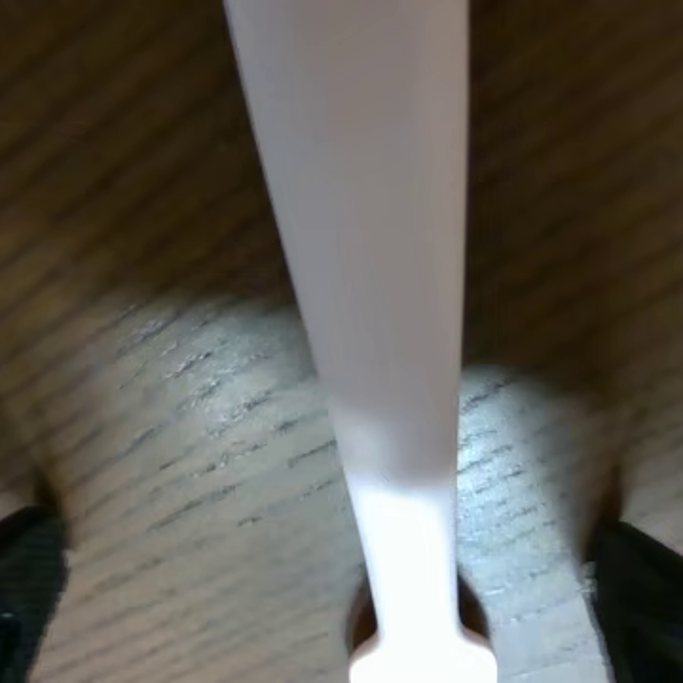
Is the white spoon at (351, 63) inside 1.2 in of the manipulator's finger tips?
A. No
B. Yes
A.
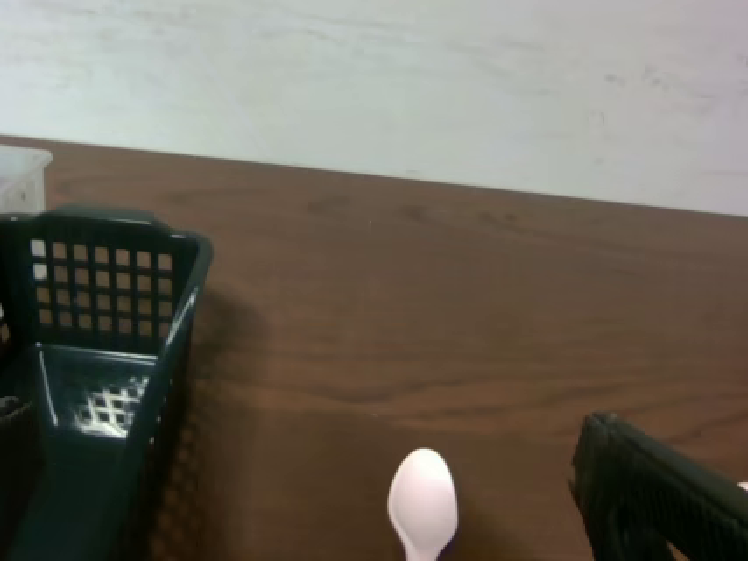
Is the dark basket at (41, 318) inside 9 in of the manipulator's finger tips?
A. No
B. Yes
A.
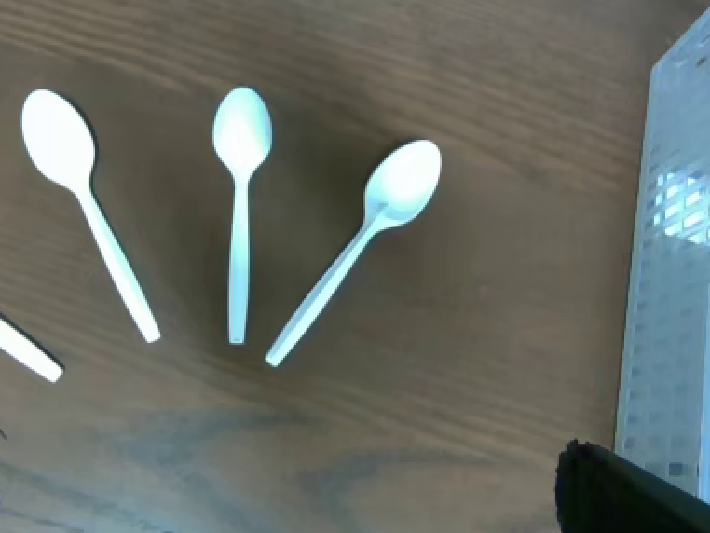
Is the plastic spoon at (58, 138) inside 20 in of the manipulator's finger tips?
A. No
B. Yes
B.
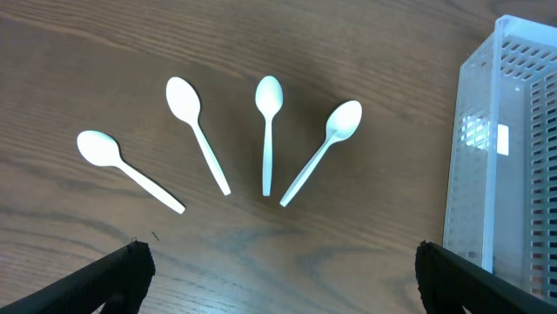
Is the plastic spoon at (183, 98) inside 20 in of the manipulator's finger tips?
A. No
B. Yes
B.
